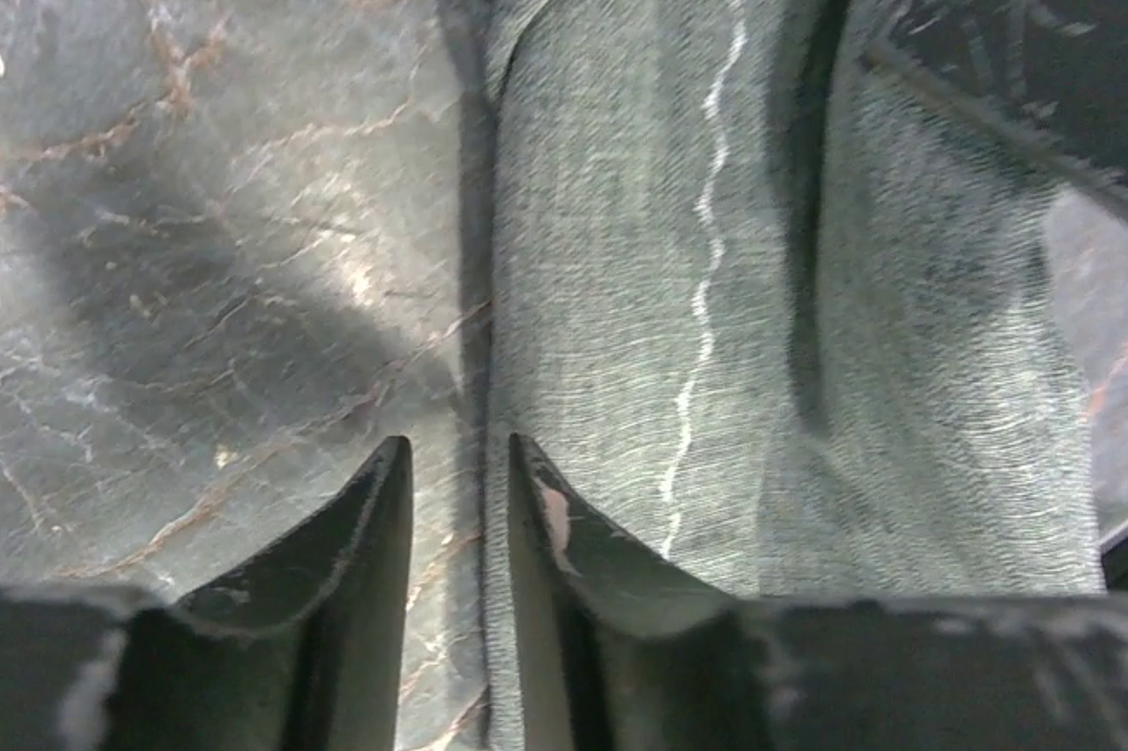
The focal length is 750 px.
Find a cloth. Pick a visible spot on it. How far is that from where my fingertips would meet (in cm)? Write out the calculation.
Where the fingertips would meet: at (456, 454), depth ≈ 14.9 cm
Cloth: at (782, 374), depth ≈ 18.2 cm
Forward = object depth − fingertip depth = 18.2 − 14.9 = 3.3 cm
Right of the fingertips ≈ 7.9 cm
Down from the fingertips ≈ -1.5 cm
Total distance = √(forward² + right² + down²) = √(3.3² + 7.9² + (-1.5)²) = 8.7 cm
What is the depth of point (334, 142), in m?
0.132
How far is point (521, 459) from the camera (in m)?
0.129
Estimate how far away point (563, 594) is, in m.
0.074
